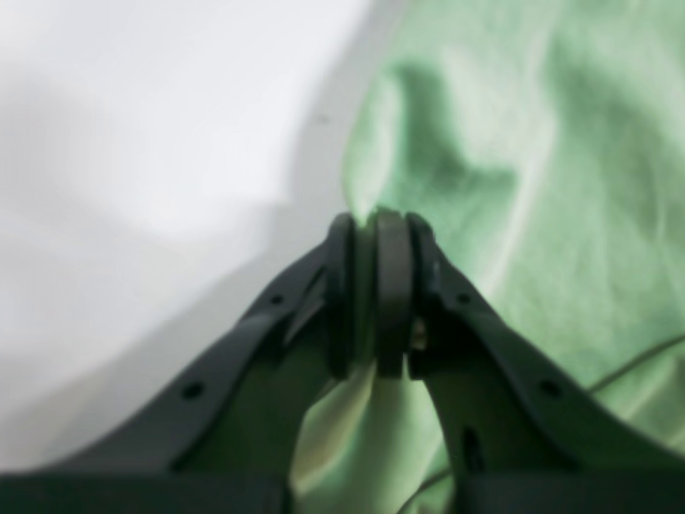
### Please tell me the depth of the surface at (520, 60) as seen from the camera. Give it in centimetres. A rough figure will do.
That's 11 centimetres.

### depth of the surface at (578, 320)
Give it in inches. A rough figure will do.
Close to 5 inches.

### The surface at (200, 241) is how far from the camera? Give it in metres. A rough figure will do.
About 0.14 metres.

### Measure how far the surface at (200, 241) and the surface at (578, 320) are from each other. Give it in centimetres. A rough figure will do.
roughly 13 centimetres

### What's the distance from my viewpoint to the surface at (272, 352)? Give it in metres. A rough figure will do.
It's 0.08 metres away.

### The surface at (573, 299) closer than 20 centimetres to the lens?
Yep

